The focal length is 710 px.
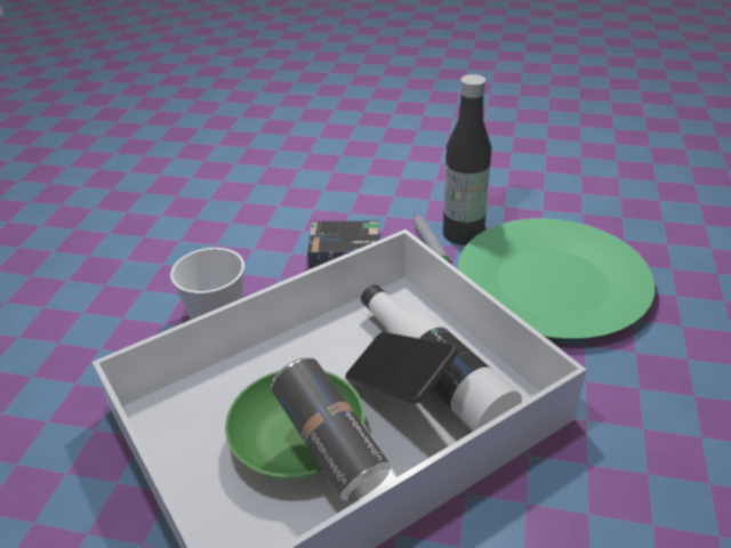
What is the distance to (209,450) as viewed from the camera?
72.5 centimetres

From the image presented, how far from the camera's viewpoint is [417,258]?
0.888 m

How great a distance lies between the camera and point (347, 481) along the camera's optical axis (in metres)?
0.611

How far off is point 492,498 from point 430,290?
0.964ft

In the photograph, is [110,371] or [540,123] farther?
[540,123]

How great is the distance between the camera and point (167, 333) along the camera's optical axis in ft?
2.490

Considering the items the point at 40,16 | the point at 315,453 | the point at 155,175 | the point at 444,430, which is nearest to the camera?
the point at 315,453

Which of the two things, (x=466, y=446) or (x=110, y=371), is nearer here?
(x=466, y=446)

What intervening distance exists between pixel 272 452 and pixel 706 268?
61.5 cm

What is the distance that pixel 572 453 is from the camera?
0.710 metres

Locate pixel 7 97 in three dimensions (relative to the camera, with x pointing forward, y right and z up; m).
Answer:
(1.440, -0.729, 0.359)

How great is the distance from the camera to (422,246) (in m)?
0.867

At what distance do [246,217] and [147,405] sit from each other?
375mm

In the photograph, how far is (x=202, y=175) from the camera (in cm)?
116.8

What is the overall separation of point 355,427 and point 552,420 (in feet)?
0.693

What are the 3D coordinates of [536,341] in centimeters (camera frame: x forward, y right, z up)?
(74.2, 17.9, -7.1)

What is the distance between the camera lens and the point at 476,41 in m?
1.594
